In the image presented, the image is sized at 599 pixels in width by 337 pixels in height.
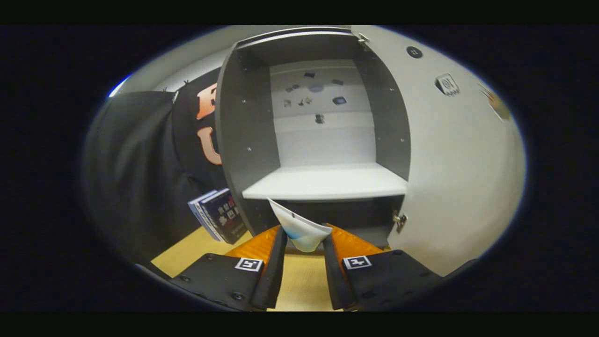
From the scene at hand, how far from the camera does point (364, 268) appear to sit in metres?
0.062

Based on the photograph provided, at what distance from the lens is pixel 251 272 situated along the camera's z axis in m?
0.061

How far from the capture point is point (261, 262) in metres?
0.073

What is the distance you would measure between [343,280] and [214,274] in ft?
0.219

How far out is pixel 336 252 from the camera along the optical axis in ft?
0.304

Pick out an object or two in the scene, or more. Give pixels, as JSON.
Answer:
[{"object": "light wooden table", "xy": [186, 248]}, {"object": "white shelf", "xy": [327, 182]}, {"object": "packet", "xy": [299, 227]}, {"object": "box", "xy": [220, 215]}, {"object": "cabinet", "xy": [322, 117]}]

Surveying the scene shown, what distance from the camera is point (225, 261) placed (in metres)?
0.068

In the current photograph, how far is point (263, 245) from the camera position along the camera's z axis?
0.103 metres

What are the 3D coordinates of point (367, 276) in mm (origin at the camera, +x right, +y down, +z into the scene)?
(32, 58, 55)

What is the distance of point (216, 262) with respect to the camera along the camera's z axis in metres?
0.064

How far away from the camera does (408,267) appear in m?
0.053

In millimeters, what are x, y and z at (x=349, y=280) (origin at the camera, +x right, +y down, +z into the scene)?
(23, 60, 55)
